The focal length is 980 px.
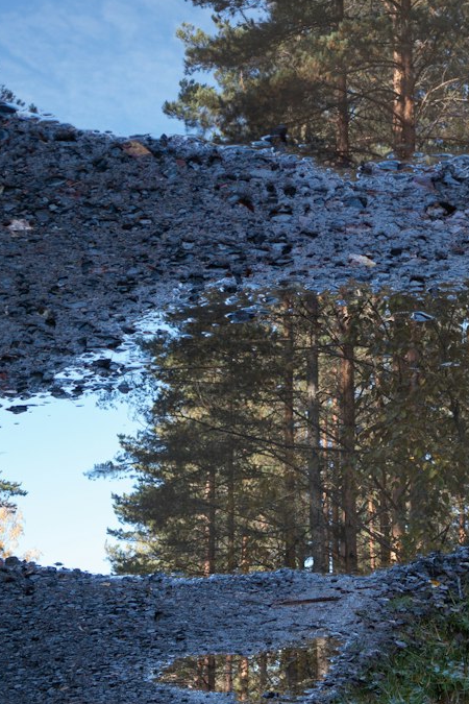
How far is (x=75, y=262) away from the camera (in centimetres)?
621

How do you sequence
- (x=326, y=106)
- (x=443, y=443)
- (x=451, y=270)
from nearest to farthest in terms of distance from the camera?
(x=443, y=443) → (x=451, y=270) → (x=326, y=106)

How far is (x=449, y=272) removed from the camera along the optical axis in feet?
19.2

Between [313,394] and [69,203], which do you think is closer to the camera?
[313,394]

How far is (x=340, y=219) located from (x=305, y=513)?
2264 millimetres

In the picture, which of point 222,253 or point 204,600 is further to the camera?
point 222,253

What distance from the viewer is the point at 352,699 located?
4.65 m

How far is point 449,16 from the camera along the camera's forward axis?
35.3ft

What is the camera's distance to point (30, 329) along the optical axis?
5.87 m

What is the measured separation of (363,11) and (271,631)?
304 inches

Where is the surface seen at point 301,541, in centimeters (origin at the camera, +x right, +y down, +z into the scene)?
(33, 90, 486)

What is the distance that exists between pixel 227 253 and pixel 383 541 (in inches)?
89.2

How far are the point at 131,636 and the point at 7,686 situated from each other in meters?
0.59

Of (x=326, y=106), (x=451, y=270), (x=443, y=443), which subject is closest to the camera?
(x=443, y=443)

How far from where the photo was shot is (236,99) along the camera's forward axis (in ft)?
33.3

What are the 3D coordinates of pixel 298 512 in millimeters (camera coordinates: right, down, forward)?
(320, 765, 4883)

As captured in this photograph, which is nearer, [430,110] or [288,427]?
[288,427]

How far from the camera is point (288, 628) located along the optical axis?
4.86 metres

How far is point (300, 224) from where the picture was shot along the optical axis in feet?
21.0

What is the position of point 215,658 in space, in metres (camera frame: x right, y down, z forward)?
(-0.08, 1.46, 5.00)

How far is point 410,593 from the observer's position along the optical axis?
4613 mm

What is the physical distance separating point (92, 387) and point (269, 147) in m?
2.59

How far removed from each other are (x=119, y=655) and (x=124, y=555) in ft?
1.53
